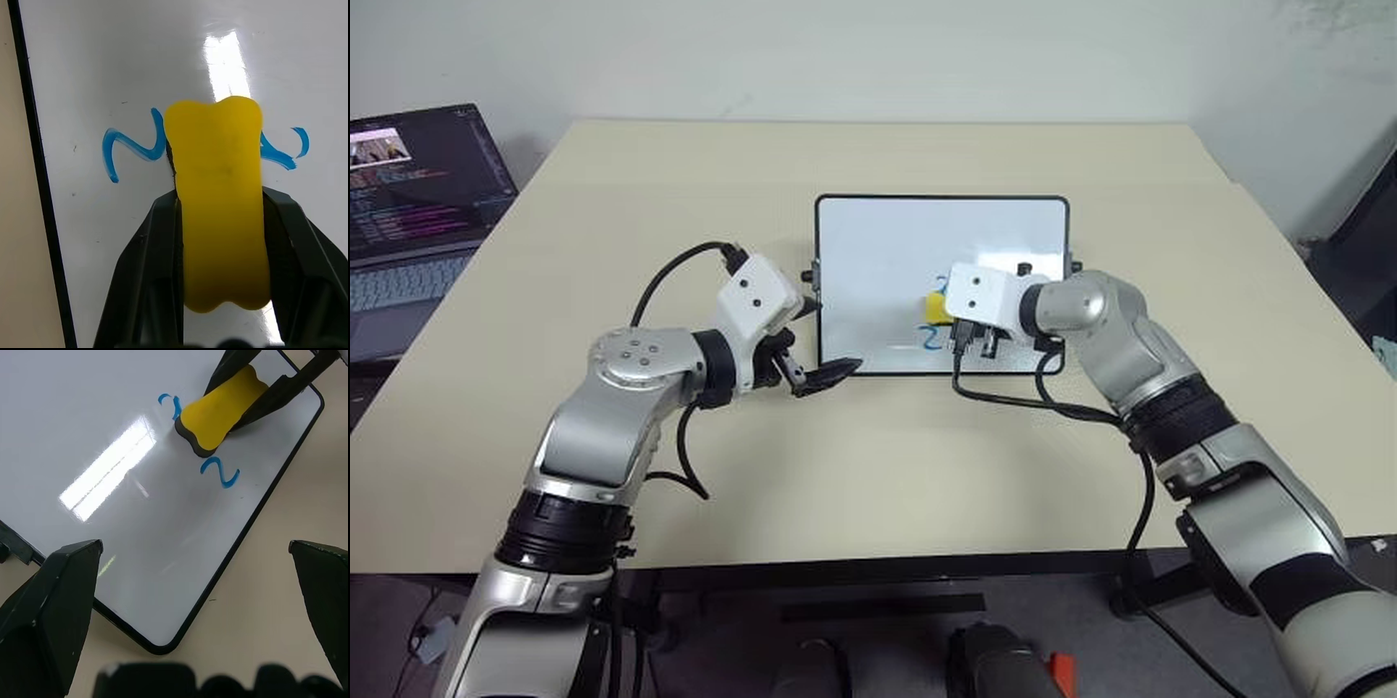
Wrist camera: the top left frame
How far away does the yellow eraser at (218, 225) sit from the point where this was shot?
It's roughly 8.1 centimeters from the lens.
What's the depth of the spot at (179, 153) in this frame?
About 8.9 centimeters from the camera.
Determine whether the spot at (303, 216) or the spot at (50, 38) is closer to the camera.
The spot at (303, 216), I think.
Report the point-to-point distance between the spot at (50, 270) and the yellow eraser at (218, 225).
They're about 8.8 centimeters apart.
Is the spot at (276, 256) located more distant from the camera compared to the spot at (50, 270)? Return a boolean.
False
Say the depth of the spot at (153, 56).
It's roughly 12.9 centimeters from the lens.
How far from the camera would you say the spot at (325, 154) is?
I'd estimate 12.3 centimeters.
